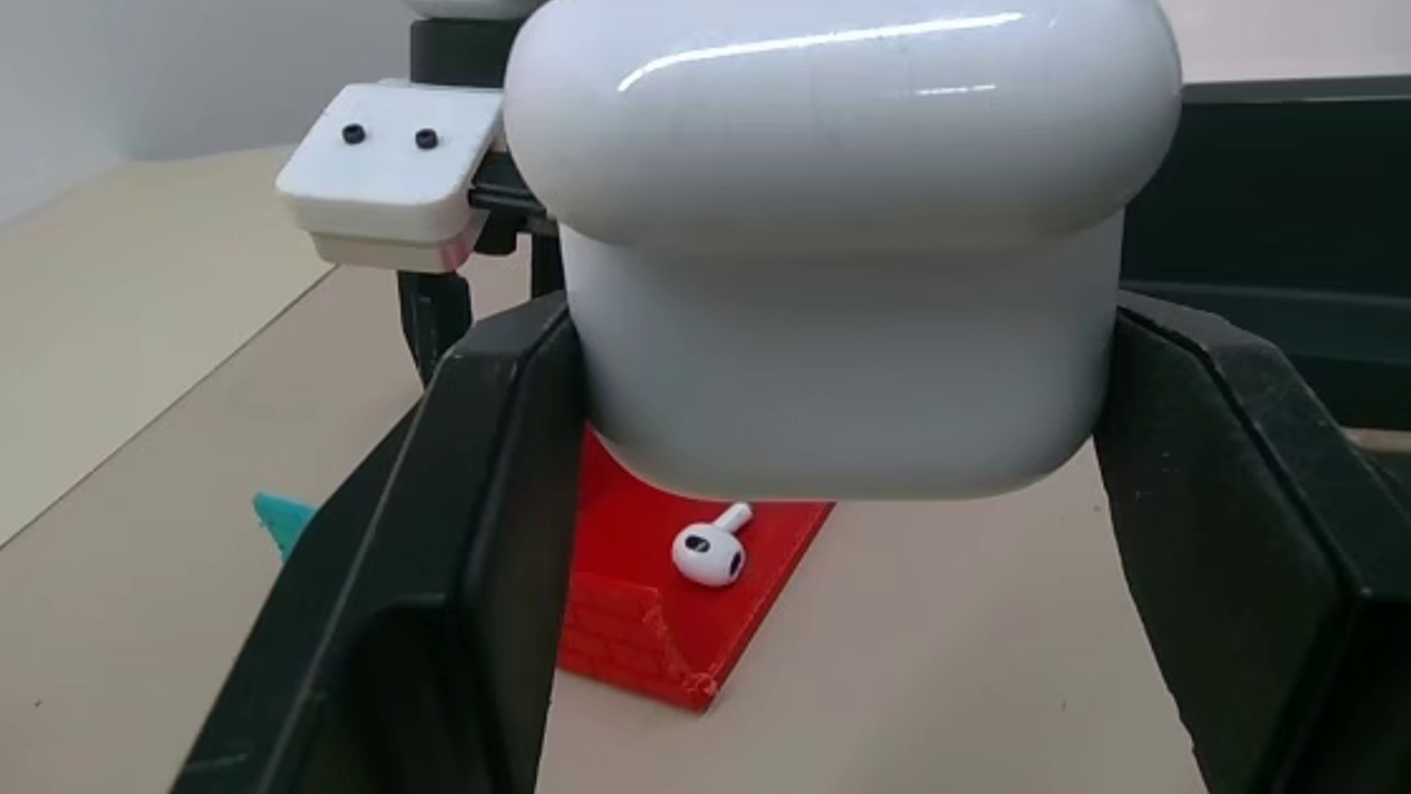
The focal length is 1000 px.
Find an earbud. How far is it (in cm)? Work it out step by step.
Location: (706, 553)
Edge pixels: (679, 536), (741, 547)
Apparent span = √((741 − 679)² + (547 − 536)²) = 63 px
Actual span ≈ 1.6 cm
Depth = focal length × actual span / apparent span = 1000 × 1.6 / 63 = 25.4 cm
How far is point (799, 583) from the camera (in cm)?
24.9
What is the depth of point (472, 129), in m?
0.245
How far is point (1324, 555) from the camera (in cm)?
6.0
